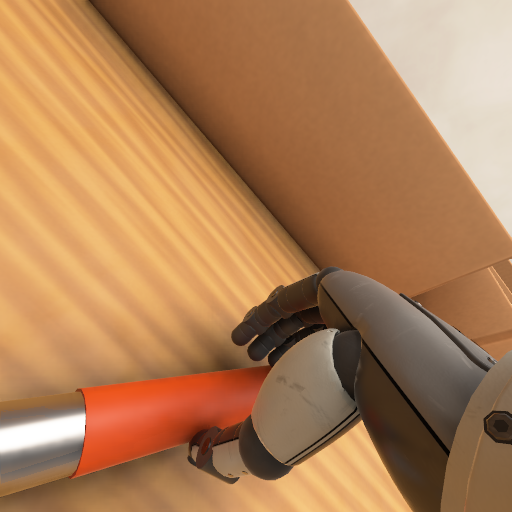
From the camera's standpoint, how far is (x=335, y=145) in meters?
0.247

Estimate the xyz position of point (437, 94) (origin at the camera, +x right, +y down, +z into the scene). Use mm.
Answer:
(863, -768, 1317)

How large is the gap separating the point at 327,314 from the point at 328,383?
27 mm

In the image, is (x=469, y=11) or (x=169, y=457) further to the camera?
(x=469, y=11)

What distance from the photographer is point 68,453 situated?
87 millimetres

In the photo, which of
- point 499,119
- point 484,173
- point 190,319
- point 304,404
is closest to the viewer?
point 304,404

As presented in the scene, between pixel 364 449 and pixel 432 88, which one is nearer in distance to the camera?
pixel 364 449

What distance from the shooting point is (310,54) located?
0.221 m

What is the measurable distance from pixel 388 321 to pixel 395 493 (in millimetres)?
245

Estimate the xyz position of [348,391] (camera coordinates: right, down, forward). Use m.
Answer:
(0.023, 0.034, 0.069)

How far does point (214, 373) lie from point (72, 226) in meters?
0.109

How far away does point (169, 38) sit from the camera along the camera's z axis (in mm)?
252

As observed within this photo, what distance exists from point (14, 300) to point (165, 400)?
0.251 feet

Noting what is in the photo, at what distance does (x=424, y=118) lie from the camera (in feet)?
0.706

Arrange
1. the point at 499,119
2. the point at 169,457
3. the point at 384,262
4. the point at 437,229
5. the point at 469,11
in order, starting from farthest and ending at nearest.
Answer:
1. the point at 499,119
2. the point at 469,11
3. the point at 384,262
4. the point at 437,229
5. the point at 169,457

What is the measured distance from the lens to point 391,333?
0.216 feet

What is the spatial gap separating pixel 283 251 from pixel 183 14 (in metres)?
0.228

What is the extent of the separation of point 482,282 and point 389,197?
20.7 cm

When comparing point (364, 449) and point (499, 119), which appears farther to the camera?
point (499, 119)

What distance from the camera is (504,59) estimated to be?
3.887ft

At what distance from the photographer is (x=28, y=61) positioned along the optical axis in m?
0.182

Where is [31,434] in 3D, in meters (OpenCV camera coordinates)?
(-0.067, 0.053, 0.083)

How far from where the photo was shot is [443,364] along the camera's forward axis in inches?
2.14
